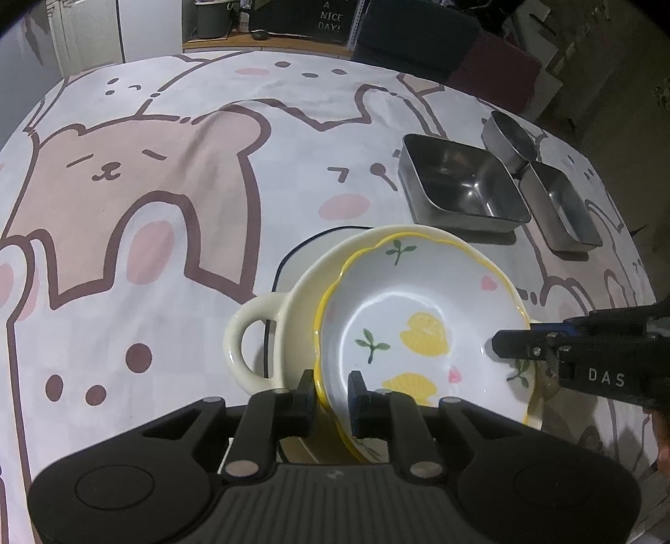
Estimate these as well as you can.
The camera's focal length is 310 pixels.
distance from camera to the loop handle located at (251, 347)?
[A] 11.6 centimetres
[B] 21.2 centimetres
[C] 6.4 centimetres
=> [B] 21.2 centimetres
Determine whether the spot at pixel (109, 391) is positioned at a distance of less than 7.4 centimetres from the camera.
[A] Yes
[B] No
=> [B] No
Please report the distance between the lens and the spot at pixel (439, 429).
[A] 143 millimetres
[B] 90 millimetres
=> [B] 90 millimetres
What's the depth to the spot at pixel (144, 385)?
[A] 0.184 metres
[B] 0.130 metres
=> [A] 0.184 metres
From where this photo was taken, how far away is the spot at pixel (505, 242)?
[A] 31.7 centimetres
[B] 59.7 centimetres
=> [A] 31.7 centimetres
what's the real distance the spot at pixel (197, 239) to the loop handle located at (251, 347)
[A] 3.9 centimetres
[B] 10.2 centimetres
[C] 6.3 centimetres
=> [B] 10.2 centimetres
